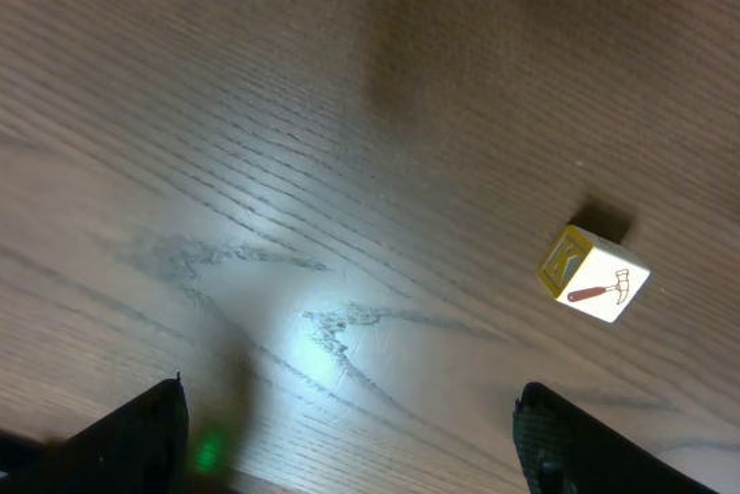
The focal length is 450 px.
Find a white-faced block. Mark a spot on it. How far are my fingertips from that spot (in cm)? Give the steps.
Where the fingertips would meet: pixel (347, 405), depth ≈ 9.5 cm
White-faced block: pixel (592, 273), depth ≈ 19.6 cm
Ahead = object depth − fingertip depth = 19.6 − 9.5 = 10.1 cm
Right of the fingertips ≈ 10.7 cm
Down from the fingertips ≈ -2.2 cm
Distance = √(ahead² + right² + down²) = √(10.1² + 10.7² + (-2.2)²) = 14.9 cm
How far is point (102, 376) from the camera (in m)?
0.268
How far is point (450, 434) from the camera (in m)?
0.274
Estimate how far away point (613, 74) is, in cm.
19.2
